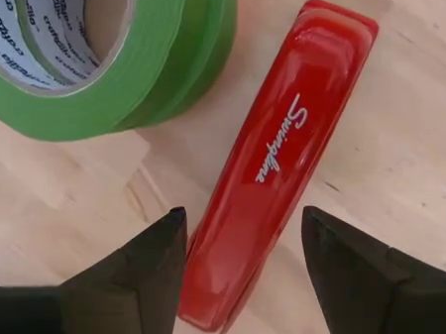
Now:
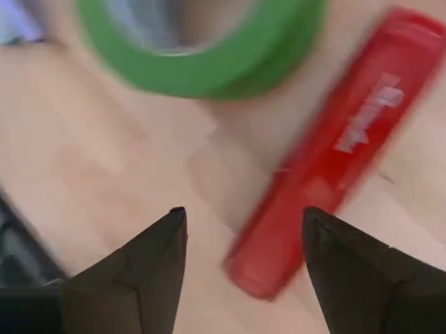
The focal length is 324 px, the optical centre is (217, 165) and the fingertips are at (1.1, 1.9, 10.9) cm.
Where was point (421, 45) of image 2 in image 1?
[329, 53]
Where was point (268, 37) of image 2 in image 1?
[155, 64]
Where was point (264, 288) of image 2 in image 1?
[211, 321]
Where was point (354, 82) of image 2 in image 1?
[264, 101]
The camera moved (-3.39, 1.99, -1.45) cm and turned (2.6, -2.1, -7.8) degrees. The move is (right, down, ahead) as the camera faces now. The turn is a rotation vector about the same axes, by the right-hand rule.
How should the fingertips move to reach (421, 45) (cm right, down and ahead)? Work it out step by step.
Same point in image 1: (329, 53)
Lens distortion: small
With the camera's turn undone = (329, 53) rotated by (-2.6, 2.1, 7.8) degrees = (354, 85)
Disparity in x = 354 - 421 = -67 px
Pixels from centre = 354 - 217 = 137 px
Depth = (focal length · move right - pixels from centre · move ahead) / disparity = (324 · (-3.39) - 137 · (-1.45)) / (-67) = (-1098.36 - (-198.65)) / (-67) = -899.71 / (-67) = 13.4 cm
Right of the camera ≈ 8.6 cm
Down from the camera ≈ -5.1 cm
From the fingertips = (right, down, depth) - fingertips = (8.6, -5.1, 13.4) - (1.1, 1.9, 10.9) = (7.5, -7.0, 2.5) cm
Between the fingers? no
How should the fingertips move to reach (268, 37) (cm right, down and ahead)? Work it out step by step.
Same point in image 1: (155, 64)
Lens distortion: small
With the camera's turn undone = (155, 64) rotated by (-2.6, 2.1, 7.8) degrees = (181, 74)
Disparity in x = 181 - 268 = -87 px
Pixels from centre = 181 - 217 = -36 px
Depth = (focal length · move right - pixels from centre · move ahead) / disparity = (324 · (-3.39) - (-36) · (-1.45)) / (-87) = (-1098.36 - 52.2) / (-87) = -1150.56 / (-87) = 13.2 cm
Right of the camera = (x - centre x) · depth / focal length = (268 - 217) · 13.2 / 324 = 2.1 cm
Down from the camera = (y - centre y) · depth / focal length = (37 - 165) · 13.2 / 324 = -5.2 cm
From the fingertips = (right, down, depth) - fingertips = (2.1, -5.2, 13.2) - (1.1, 1.9, 10.9) = (1.0, -7.1, 2.3) cm
Between the fingers? no
